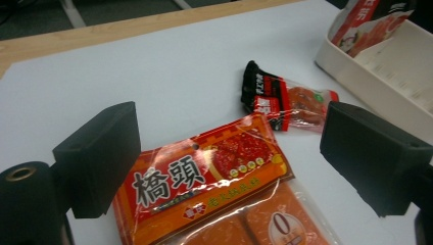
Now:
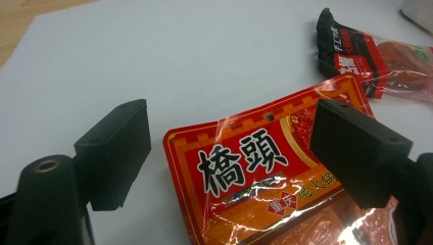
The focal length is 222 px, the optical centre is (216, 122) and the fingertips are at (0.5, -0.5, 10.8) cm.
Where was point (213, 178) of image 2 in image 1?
[145, 193]
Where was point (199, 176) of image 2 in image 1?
[133, 191]
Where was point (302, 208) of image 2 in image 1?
[209, 214]
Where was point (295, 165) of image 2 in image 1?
[210, 183]
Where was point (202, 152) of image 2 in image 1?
[138, 173]
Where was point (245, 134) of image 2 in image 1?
[174, 159]
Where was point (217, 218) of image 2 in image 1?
[143, 223]
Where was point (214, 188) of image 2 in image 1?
[145, 200]
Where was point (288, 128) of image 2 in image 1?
[209, 154]
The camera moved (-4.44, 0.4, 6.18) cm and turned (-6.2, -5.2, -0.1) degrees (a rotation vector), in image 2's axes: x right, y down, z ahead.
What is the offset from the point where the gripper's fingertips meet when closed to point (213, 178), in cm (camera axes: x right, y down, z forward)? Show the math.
Match in image 1: (145, 193)
Lens distortion: small
Corrected for the turn = (145, 193) rotated by (6.2, 5.2, 0.1) degrees = (168, 166)
Parallax in x = 168 - 213 = -45 px
Pixels from centre = 168 - 216 = -48 px
Depth = (focal length × move right - pixels from centre × move ahead) / parallax = (222 × (-4.44) - (-48) × 6.18) / (-45) = (-985.68 - (-296.64)) / (-45) = -689.04 / (-45) = 15.3 cm
Right of the camera = (x - centre x) × depth / focal length = (213 - 216) × 15.3 / 222 = -0.2 cm
Down from the camera = (y - centre y) × depth / focal length = (178 - 122) × 15.3 / 222 = 3.9 cm
From the fingertips = (right, down, depth) - fingertips = (-0.2, 3.9, 15.3) - (0.5, -0.5, 10.8) = (-0.7, 4.4, 4.5) cm
Would closing now pinch that exact spot? no
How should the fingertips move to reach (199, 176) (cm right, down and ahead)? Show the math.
Match in image 1: (133, 191)
Lens distortion: small
Corrected for the turn = (133, 191) rotated by (6.2, 5.2, 0.1) degrees = (157, 164)
Parallax in x = 157 - 199 = -42 px
Pixels from centre = 157 - 216 = -59 px
Depth = (focal length × move right - pixels from centre × move ahead) / parallax = (222 × (-4.44) - (-59) × 6.18) / (-42) = (-985.68 - (-364.62)) / (-42) = -621.06 / (-42) = 14.8 cm
Right of the camera = (x - centre x) × depth / focal length = (199 - 216) × 14.8 / 222 = -1.1 cm
Down from the camera = (y - centre y) × depth / focal length = (176 - 122) × 14.8 / 222 = 3.6 cm
From the fingertips = (right, down, depth) - fingertips = (-1.1, 3.6, 14.8) - (0.5, -0.5, 10.8) = (-1.6, 4.1, 4.0) cm
Would closing now pinch that exact spot? no
